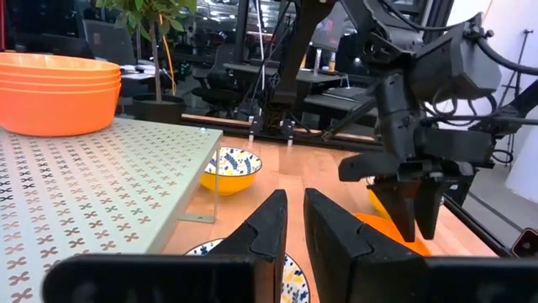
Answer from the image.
Operator: If you read the photo like a line of Hebrew text, does the orange mini bowl at pixel (x=42, y=114) come before or after the middle?
Robot: After.
Operator: Is the top orange bowl at pixel (x=70, y=70) closer to the image's right edge than to its left edge?
Robot: No.
